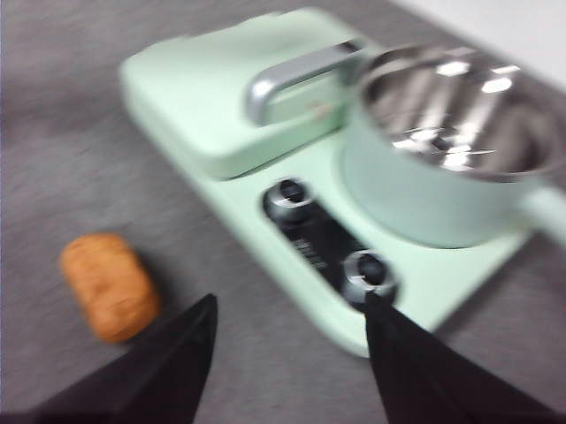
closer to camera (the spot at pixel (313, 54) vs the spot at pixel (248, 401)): spot at pixel (248, 401)
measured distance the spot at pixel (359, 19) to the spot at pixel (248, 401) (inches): 24.5
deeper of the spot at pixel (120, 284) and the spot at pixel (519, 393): spot at pixel (120, 284)
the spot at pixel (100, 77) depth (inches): 19.4
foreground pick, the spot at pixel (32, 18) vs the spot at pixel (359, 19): spot at pixel (32, 18)
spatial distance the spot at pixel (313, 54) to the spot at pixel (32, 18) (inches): 18.0
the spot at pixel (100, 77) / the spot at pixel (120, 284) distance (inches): 12.8
